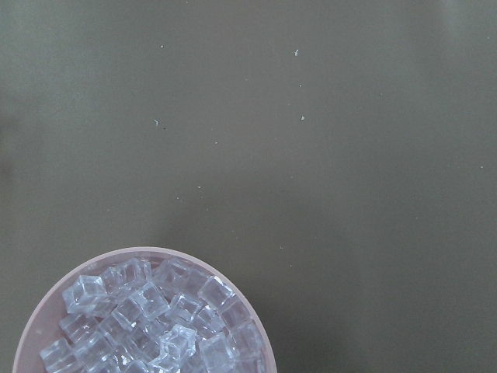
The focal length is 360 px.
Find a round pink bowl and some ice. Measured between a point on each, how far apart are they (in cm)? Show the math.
Round pink bowl: pixel (42, 330), depth ≈ 28.3 cm
Ice: pixel (78, 326), depth ≈ 29.7 cm
Offset in the image plane ≈ 2.3 cm
Depth offset = 29.7 - 28.3 = 1.4 cm
Total distance = √(offset in the image plane² + depth offset²) = √(2.3² + 1.4²) = 2.7 cm
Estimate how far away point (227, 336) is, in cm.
28.9
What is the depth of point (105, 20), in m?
0.41
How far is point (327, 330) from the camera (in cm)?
33.9
